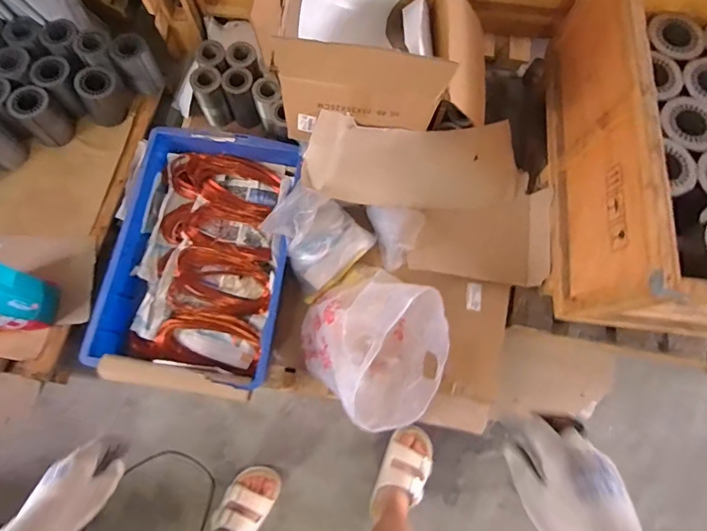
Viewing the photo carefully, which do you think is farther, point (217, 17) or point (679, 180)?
point (217, 17)

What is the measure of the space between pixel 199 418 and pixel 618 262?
1188 mm

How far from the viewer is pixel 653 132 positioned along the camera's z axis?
912 millimetres

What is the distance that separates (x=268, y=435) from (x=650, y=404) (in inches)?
45.08

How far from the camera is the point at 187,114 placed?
1.396m

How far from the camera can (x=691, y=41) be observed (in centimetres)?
121.8

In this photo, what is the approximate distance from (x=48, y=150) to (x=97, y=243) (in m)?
0.359

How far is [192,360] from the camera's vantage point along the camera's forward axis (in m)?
1.178

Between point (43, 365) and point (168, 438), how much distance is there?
1.303ft

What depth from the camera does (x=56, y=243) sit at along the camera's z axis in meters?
1.248

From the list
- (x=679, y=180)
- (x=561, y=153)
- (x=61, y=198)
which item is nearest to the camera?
(x=679, y=180)

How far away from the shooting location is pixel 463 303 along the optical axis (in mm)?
1350

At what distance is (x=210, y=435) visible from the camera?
135.6cm

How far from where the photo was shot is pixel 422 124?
109.0 cm

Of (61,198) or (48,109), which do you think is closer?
(48,109)

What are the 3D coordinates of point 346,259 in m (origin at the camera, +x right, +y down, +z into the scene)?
(-0.020, -0.023, 1.277)

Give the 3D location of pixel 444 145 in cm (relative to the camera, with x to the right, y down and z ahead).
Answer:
(24.4, -32.5, 118.1)

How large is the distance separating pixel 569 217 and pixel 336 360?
74.2 centimetres

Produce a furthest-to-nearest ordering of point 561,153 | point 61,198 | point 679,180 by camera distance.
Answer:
point 61,198 → point 561,153 → point 679,180

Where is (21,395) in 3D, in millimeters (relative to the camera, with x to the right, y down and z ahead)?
(-986, 378, 1362)

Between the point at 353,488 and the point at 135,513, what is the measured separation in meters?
0.622

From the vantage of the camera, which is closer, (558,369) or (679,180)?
(679,180)

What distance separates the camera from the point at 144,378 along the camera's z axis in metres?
1.080
